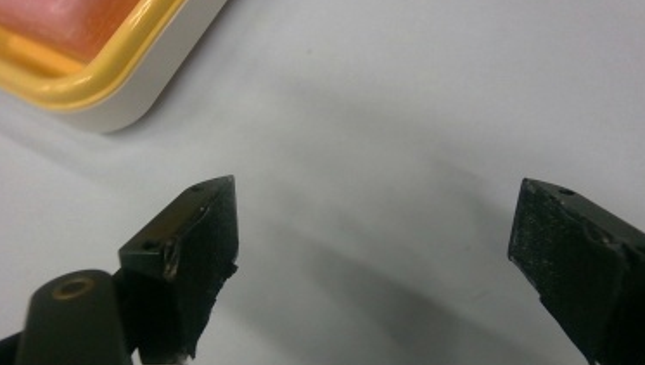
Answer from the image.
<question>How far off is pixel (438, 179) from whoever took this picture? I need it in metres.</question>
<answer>approx. 0.146 m</answer>
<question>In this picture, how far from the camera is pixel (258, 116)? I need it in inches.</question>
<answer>approx. 6.3 in</answer>
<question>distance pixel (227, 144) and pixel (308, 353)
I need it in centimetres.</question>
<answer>approx. 8.6 cm</answer>
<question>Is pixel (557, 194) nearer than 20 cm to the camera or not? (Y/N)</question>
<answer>Y</answer>
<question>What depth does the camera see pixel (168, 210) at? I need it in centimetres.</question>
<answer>approx. 8.0 cm</answer>
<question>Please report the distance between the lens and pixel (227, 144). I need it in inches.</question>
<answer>approx. 6.1 in</answer>
